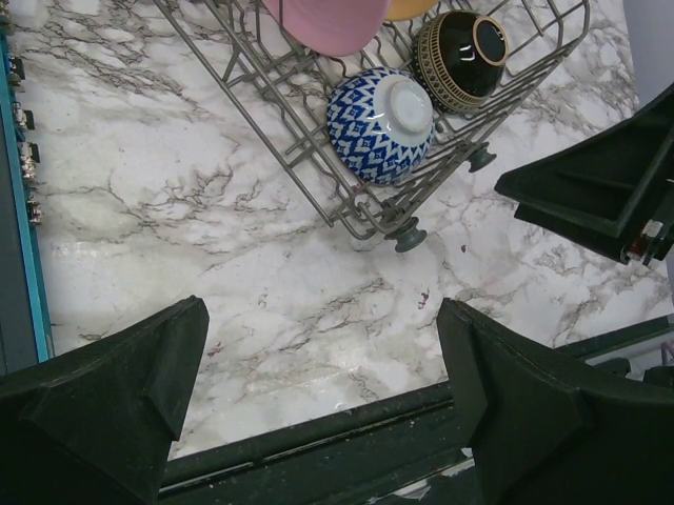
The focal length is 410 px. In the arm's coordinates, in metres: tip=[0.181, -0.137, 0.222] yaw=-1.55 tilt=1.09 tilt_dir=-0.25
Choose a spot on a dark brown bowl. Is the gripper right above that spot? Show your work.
Dark brown bowl: at (459, 57)
Where the gripper would land: (211, 315)
Error right in the picture: about 0.225 m
Error up in the picture: about 0.264 m
Picture right, in the arm's axes = (cos(yaw), sin(yaw)) = (cos(-1.55), sin(-1.55)) = (0.021, -1.000)
Picture up, in the arm's axes = (-sin(yaw), cos(yaw)) = (1.000, 0.021)
Move = error right * picture right + error up * picture up = 0.225 * (0.021, -1.000) + 0.264 * (1.000, 0.021) = (0.269, -0.219) m
Goal = tip + move = (0.181, -0.137) + (0.269, -0.219) = (0.450, -0.356) m
Distance to move = sqrt(0.269^2 + (-0.219)^2) = 0.347 m
Lined up (within 0.02 m)? 0.347 >= 0.02, so no
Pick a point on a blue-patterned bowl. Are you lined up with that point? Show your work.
Blue-patterned bowl: at (380, 113)
Where the gripper would land: (211, 315)
Error right in the picture: about 0.128 m
Error up in the picture: about 0.179 m
Picture right, in the arm's axes = (cos(yaw), sin(yaw)) = (cos(-1.55), sin(-1.55)) = (0.021, -1.000)
Picture up, in the arm's axes = (-sin(yaw), cos(yaw)) = (1.000, 0.021)
Move = error right * picture right + error up * picture up = 0.128 * (0.021, -1.000) + 0.179 * (1.000, 0.021) = (0.182, -0.124) m
Goal = tip + move = (0.181, -0.137) + (0.182, -0.124) = (0.363, -0.261) m
Distance to move = sqrt(0.182^2 + (-0.124)^2) = 0.220 m
Lined up (within 0.02 m)? 0.220 >= 0.02, so no
